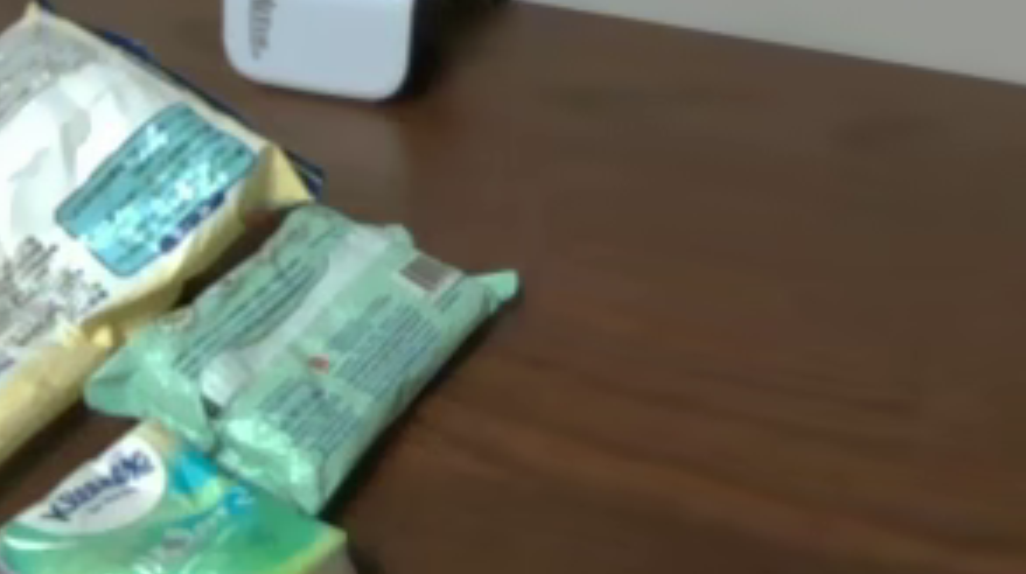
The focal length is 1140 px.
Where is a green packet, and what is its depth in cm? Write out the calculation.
Location: (278, 369)
Edges: (228, 273), (389, 419)
Apparent span = sqrt((389 - 228)^2 + (419 - 273)^2) = 217 px
Physical span: about 6.6 cm
Distance from the camera = focal length * physical span / apparent span = 1140 * 6.6 / 217 = 34.7 cm
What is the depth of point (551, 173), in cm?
47.0
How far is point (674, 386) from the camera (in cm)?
36.2
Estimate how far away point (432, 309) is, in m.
0.35
